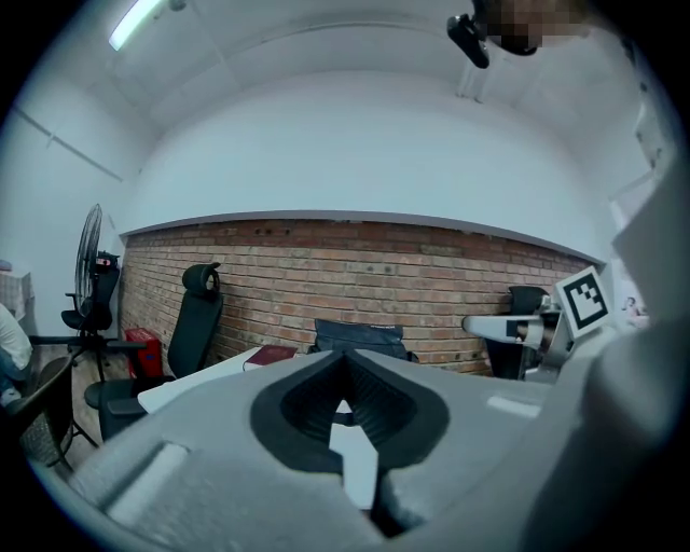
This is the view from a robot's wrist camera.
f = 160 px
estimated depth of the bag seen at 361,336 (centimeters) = 50.2
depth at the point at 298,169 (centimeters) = 72.1
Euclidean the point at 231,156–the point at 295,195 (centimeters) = 65.4
